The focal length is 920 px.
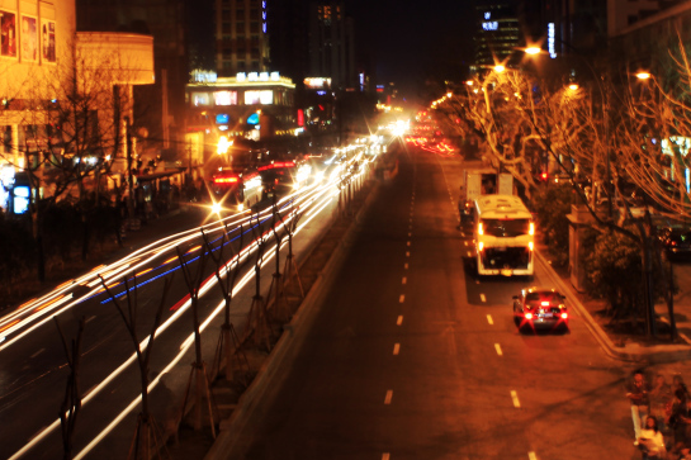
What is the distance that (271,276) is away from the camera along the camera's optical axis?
105ft

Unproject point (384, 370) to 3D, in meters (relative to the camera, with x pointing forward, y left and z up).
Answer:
(21.35, -0.91, -3.23)

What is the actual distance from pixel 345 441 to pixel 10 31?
49859 millimetres

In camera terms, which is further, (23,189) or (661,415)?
(23,189)

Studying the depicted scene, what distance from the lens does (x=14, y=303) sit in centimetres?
2928

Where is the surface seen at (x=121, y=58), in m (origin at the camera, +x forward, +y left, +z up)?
(72.12, 17.81, 13.60)

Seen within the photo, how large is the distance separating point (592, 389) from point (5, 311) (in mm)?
17487

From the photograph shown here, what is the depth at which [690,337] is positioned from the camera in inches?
946

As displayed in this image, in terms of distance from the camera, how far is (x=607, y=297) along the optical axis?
25.2 metres

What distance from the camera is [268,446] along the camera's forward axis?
1616 cm

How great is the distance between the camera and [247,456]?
616 inches

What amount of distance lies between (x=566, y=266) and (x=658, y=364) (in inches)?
572

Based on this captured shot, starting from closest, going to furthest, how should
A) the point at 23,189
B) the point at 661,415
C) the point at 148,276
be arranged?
the point at 661,415, the point at 148,276, the point at 23,189

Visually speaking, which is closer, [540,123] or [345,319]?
[345,319]

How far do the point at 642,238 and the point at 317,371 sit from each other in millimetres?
8679

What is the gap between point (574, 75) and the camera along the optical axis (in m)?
48.9

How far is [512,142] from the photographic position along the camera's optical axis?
51.5m

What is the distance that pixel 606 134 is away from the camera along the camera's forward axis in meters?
24.7

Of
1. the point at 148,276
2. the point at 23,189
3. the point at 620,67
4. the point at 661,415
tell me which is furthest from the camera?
the point at 23,189

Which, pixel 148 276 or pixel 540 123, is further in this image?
pixel 540 123

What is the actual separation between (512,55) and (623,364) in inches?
2042

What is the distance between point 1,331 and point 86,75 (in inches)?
1323

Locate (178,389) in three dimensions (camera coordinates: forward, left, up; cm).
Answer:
(1961, 354, -336)
